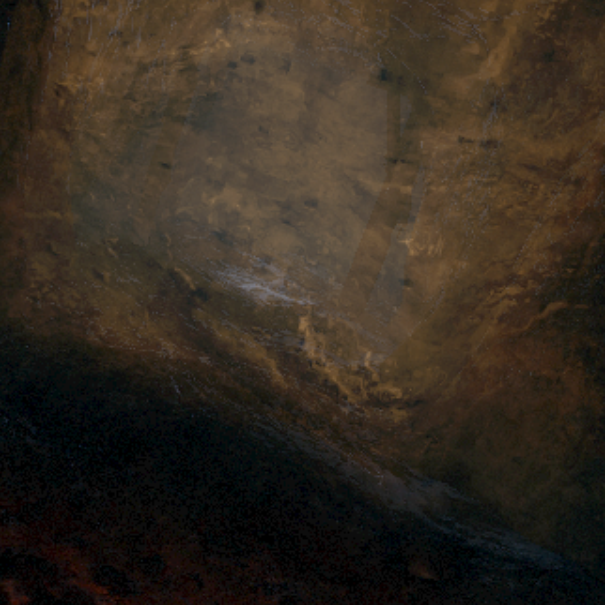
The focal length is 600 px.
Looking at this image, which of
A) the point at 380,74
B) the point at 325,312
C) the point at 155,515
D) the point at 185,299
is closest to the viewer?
the point at 155,515

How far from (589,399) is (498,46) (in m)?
4.48

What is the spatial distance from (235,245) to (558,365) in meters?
9.33

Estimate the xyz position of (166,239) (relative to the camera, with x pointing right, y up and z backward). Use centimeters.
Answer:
(-275, 128, -1193)

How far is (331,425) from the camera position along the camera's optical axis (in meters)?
5.88

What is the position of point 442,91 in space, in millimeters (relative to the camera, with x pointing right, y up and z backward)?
(2111, 3223, -9113)

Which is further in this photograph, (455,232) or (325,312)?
(325,312)

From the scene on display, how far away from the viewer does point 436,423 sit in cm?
586

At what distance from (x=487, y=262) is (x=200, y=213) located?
33.8 feet

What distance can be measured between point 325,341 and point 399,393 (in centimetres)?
177

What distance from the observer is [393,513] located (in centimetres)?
474

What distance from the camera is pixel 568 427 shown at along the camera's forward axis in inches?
195

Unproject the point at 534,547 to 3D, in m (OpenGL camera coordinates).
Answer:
(1.78, -1.88, -4.76)

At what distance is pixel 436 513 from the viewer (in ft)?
16.4

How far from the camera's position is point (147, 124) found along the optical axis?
38.1 feet

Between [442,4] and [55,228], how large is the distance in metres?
5.22

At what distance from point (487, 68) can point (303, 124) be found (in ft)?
24.2

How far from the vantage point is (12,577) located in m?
2.78

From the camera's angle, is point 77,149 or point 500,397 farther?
point 77,149

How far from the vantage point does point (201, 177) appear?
51.1 ft

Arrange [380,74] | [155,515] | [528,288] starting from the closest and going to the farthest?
1. [155,515]
2. [528,288]
3. [380,74]

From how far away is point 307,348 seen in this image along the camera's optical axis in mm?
7773

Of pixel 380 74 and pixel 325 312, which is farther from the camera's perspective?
pixel 380 74
